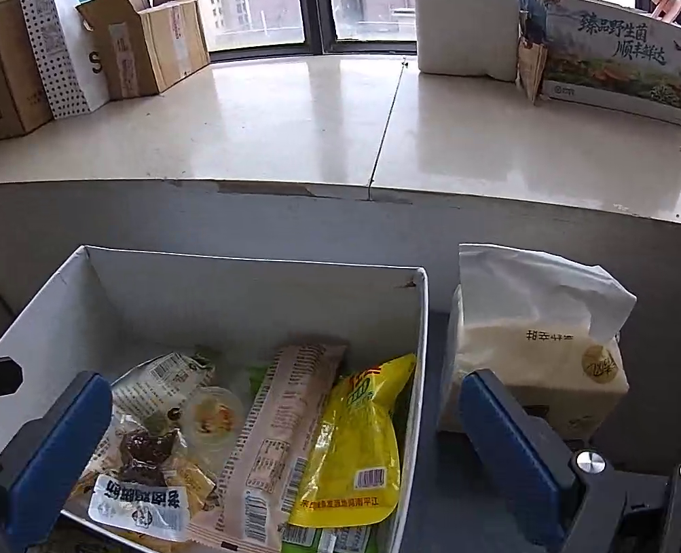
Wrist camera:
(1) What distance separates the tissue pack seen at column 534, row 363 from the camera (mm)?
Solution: 257 mm
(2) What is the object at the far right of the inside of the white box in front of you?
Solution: It is a shiny yellow plastic food packet.
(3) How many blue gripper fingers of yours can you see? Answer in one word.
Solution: Two
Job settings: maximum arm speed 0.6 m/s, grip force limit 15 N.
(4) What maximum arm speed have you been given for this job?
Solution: 0.6 m/s
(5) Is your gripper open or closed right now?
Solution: It is open.
